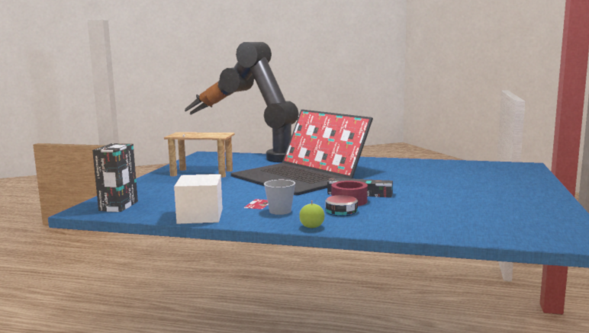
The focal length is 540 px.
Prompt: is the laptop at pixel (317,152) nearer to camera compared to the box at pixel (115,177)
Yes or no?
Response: no

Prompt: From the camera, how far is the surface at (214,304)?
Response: about 224 cm

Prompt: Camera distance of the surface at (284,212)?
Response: about 141 cm

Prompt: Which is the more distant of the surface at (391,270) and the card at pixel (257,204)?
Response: the surface at (391,270)

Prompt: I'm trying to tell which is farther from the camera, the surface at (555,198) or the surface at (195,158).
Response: the surface at (195,158)

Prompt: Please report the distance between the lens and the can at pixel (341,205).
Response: about 138 cm

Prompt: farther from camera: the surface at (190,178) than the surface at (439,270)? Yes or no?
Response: no

